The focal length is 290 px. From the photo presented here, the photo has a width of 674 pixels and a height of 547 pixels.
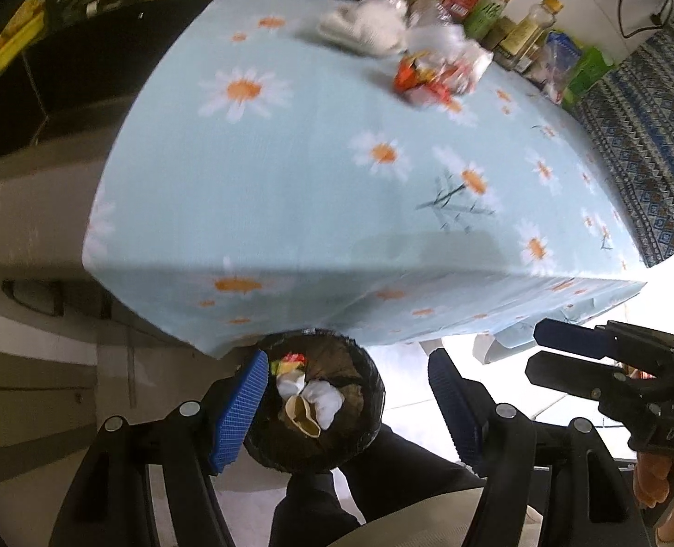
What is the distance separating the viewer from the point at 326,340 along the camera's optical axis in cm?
47.6

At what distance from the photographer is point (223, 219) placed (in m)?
0.12

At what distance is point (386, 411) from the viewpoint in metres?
0.98

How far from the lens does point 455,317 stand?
1.109ft

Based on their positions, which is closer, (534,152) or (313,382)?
(534,152)

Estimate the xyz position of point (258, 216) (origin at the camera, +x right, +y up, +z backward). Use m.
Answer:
(-0.037, 0.027, -0.130)

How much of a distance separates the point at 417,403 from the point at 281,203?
43.43 inches

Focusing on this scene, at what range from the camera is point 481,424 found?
0.224 ft

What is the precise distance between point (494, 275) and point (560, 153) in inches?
12.22

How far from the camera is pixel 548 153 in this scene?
0.27 m

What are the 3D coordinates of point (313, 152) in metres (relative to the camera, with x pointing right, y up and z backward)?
(-0.014, 0.068, -0.151)

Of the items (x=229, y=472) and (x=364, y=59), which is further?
(x=229, y=472)

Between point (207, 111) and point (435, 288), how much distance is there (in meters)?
0.19

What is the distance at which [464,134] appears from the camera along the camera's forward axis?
0.681 ft

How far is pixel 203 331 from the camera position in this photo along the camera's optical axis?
0.28m

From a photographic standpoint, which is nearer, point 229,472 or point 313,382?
point 313,382

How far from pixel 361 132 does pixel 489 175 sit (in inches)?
4.41

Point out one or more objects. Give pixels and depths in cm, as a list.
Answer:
- table [303,181]: 14.3 cm
- black-lined bin [314,397]: 48.1 cm
